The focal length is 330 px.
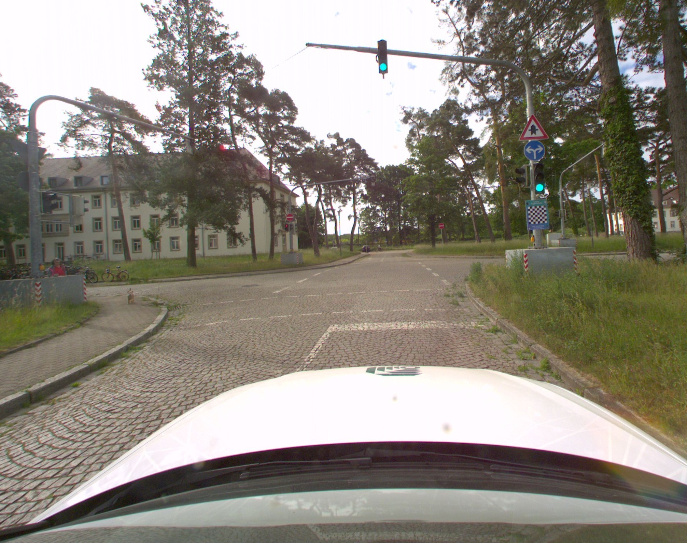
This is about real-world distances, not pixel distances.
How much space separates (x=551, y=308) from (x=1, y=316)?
11492 millimetres

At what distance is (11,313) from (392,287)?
373 inches

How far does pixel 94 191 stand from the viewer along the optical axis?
55264mm

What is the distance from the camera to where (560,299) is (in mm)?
5063

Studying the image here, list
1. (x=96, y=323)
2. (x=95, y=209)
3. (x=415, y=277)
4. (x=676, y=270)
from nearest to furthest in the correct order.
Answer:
(x=676, y=270) → (x=96, y=323) → (x=415, y=277) → (x=95, y=209)

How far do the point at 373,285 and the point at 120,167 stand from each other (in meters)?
42.0

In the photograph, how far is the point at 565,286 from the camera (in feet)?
17.8

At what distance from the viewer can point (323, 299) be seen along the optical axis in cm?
986

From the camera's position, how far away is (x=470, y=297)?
26.6 feet

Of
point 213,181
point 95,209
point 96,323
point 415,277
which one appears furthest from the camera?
point 95,209

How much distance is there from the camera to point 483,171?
29.2 m

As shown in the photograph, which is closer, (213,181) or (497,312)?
(497,312)

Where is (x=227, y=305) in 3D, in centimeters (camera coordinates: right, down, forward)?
(-337, 97, 1071)

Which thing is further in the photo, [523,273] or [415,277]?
[415,277]

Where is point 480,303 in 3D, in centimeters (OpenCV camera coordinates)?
(306, 71, 710)

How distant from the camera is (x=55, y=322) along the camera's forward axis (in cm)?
845

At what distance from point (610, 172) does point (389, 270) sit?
11336 millimetres

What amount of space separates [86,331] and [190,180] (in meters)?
19.2

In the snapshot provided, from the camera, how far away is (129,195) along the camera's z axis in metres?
54.7

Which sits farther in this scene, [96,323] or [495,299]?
[96,323]

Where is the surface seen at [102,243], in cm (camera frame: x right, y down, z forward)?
(-3599, -450, 5582)

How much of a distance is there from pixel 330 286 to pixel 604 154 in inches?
402

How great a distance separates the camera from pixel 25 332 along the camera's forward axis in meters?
7.37
